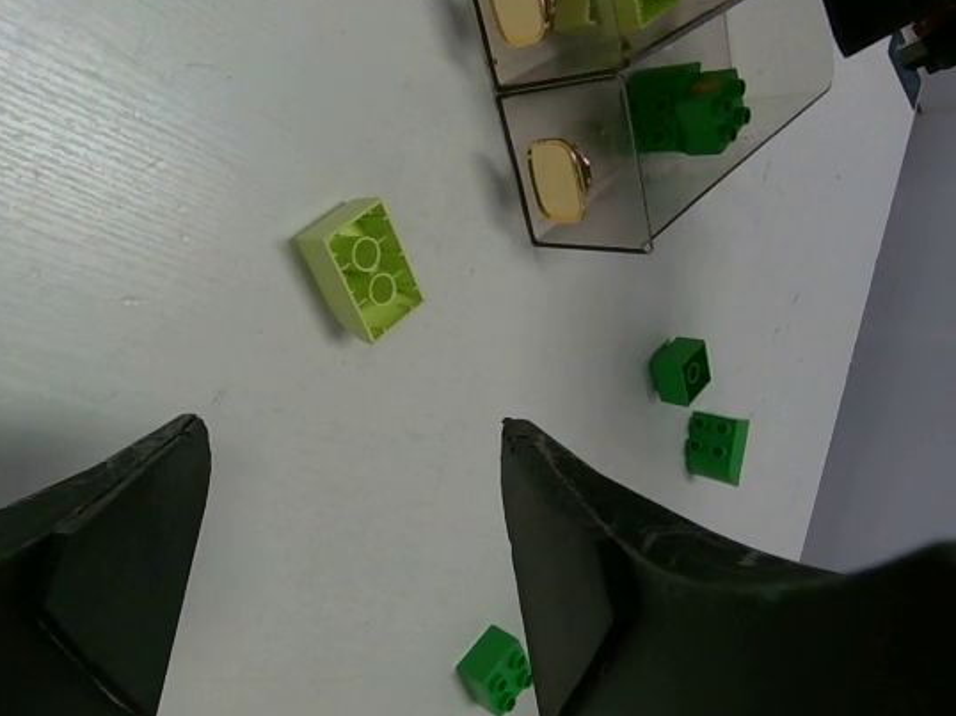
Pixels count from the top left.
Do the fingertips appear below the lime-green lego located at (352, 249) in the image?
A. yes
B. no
A
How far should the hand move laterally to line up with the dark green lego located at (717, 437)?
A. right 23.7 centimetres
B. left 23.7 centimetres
A
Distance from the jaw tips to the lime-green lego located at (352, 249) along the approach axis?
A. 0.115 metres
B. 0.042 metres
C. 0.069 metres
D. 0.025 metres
A
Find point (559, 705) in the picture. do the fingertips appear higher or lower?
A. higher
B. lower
A
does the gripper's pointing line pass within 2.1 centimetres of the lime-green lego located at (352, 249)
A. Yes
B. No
B
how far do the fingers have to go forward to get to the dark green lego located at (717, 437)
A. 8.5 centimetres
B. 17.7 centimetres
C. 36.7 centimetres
B
